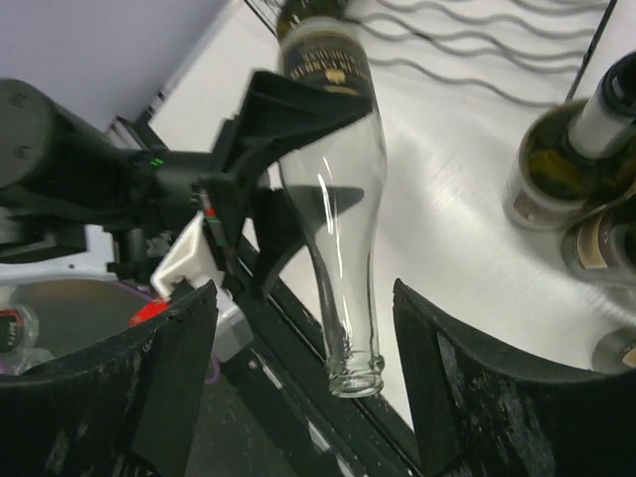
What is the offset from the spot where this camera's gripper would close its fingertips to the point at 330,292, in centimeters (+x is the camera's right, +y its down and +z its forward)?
(1.2, 1.1, 8.1)

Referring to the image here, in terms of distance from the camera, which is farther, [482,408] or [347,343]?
[347,343]

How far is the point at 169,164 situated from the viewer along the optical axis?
257 mm

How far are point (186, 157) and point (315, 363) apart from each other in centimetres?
34.0

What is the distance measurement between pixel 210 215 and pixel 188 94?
48.6 cm

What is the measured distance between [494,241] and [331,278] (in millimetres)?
286

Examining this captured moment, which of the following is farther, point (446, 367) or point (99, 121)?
point (99, 121)

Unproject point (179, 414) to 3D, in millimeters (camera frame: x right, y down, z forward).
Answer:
(-38, 47, 105)

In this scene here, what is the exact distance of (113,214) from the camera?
25.0cm

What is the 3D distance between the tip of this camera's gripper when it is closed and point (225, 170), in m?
0.088

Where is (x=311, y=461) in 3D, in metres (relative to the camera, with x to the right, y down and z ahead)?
(-0.012, 0.284, 0.497)

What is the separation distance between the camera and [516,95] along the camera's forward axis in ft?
1.463

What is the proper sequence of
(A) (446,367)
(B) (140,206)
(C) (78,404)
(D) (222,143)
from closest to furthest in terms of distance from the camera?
(C) (78,404) → (A) (446,367) → (D) (222,143) → (B) (140,206)

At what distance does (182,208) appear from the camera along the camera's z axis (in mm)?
257

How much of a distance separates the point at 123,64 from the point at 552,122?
62.0 centimetres

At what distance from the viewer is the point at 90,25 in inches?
21.23

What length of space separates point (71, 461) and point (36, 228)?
255 mm

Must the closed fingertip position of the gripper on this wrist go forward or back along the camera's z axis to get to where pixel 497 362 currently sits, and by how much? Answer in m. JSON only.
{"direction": "back", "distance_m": 0.075}

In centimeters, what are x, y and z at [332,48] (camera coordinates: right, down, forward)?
(0.9, -14.0, 28.3)

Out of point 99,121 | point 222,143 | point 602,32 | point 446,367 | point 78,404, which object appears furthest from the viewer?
point 99,121

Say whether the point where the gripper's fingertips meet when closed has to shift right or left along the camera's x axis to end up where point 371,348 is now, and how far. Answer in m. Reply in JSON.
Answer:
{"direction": "right", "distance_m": 0.035}

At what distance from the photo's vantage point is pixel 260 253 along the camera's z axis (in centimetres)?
29.9

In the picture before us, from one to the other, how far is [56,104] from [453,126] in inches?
16.03

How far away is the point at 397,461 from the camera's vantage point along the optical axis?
0.461 metres

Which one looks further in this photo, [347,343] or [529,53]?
[529,53]

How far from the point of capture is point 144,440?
85mm

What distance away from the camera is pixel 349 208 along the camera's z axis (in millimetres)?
244
